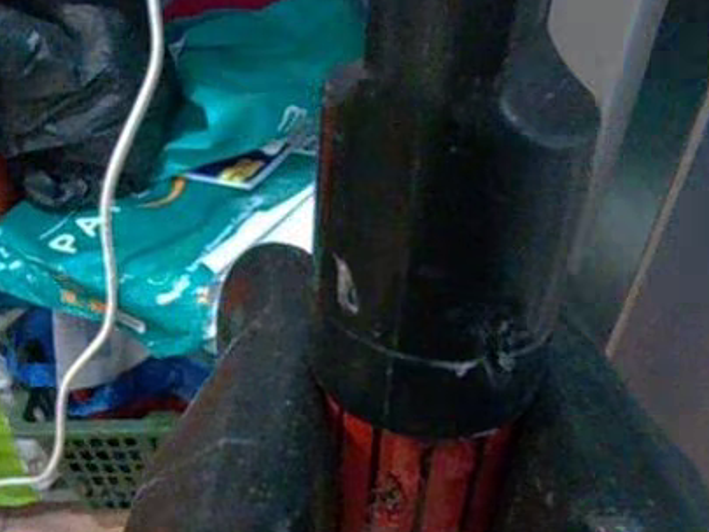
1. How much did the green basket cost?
The photo can't show what the basket cost.
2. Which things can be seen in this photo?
A black and red object, gripper fingers, a teal package, a white cable, a black bag and a green basket.
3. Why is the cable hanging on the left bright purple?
It isn't purple; it's white.
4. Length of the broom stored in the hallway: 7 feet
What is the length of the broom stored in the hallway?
The broom stored in the hallway is 7 feet long.
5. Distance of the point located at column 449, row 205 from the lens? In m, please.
0.056 m
